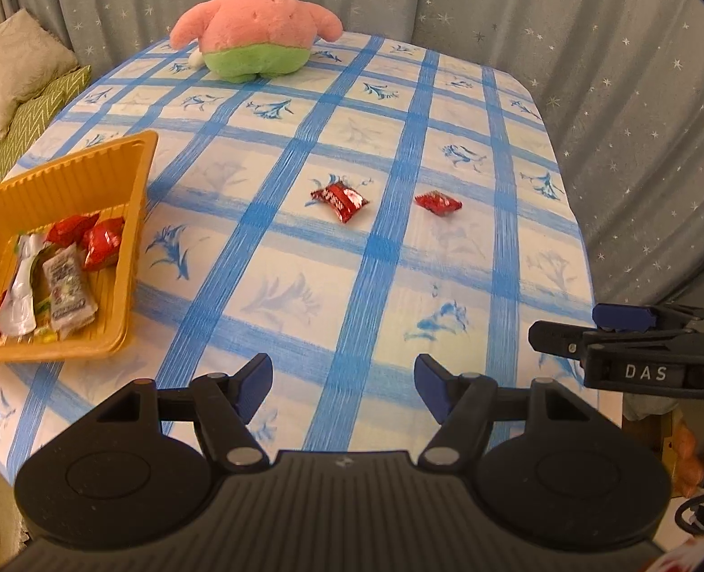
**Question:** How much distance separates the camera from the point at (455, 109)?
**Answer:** Maybe 42.7 centimeters.

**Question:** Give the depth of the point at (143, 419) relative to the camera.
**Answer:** About 6.6 centimeters.

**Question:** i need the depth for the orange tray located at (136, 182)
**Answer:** That's 21.8 centimeters.

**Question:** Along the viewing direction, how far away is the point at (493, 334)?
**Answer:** It's about 25.8 centimeters away.

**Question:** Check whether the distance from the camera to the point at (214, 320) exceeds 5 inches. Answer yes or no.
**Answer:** yes

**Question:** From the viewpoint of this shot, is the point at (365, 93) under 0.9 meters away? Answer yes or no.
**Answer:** yes

